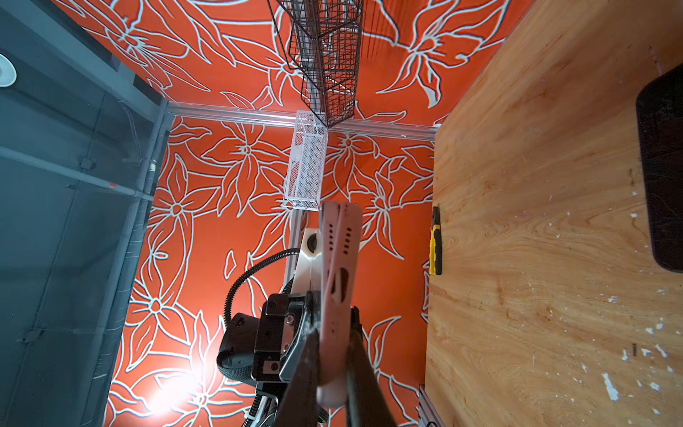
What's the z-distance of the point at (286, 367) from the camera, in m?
0.187 m

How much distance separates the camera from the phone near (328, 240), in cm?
9.2 cm

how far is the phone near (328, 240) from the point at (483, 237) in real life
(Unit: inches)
17.9 in

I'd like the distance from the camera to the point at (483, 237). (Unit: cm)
44.6 cm

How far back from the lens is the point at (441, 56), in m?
0.533 m

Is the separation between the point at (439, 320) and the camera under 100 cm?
yes

